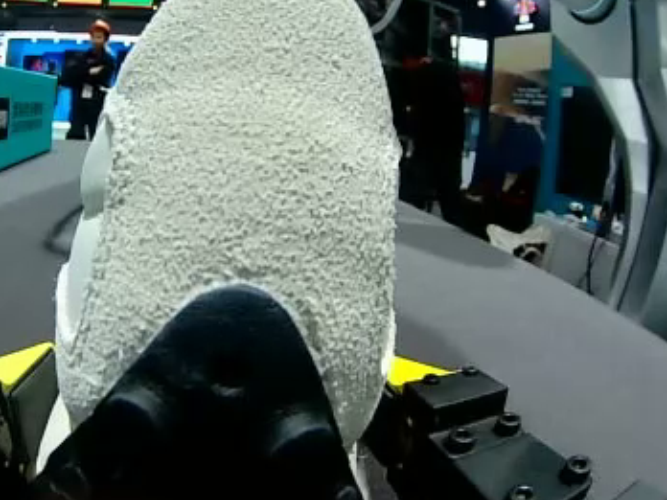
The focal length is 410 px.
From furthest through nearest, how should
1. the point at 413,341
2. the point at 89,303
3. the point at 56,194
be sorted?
1. the point at 56,194
2. the point at 413,341
3. the point at 89,303

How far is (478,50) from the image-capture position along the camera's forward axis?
3958 millimetres

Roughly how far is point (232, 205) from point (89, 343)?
0.034m

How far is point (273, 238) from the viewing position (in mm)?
65

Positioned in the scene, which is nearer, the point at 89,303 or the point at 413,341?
the point at 89,303

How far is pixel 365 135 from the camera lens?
0.073 metres

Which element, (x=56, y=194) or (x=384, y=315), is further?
(x=56, y=194)

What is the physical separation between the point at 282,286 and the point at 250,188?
0.66 inches

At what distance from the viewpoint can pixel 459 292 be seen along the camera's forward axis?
0.991ft

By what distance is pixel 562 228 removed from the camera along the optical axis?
108.8cm

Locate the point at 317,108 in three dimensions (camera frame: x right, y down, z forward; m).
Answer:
(-0.002, -0.025, 0.069)

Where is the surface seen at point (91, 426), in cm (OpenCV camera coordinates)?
(-3.5, 2.9, 5.0)

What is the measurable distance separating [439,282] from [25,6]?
6109mm

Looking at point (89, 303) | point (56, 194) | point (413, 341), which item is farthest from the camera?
point (56, 194)

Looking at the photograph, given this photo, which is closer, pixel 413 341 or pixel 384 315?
pixel 384 315

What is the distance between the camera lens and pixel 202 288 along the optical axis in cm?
6.1

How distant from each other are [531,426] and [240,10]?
184mm

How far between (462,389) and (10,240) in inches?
10.97

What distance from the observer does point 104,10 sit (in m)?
4.133

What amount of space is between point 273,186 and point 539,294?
340 millimetres

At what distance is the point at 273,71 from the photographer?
67mm

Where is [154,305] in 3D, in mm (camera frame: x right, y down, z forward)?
(-28, 9, 59)

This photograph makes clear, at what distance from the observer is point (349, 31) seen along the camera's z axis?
0.242 ft
